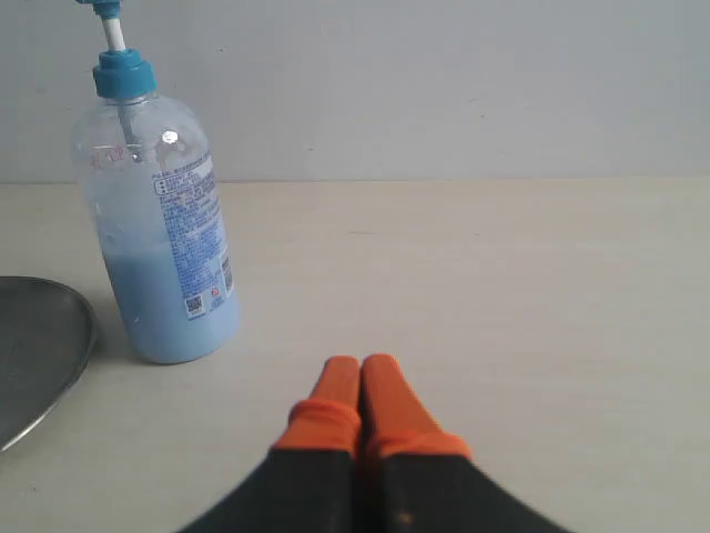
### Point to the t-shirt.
T-shirt not found

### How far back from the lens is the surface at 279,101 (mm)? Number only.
650

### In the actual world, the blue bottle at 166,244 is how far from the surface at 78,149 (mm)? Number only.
79

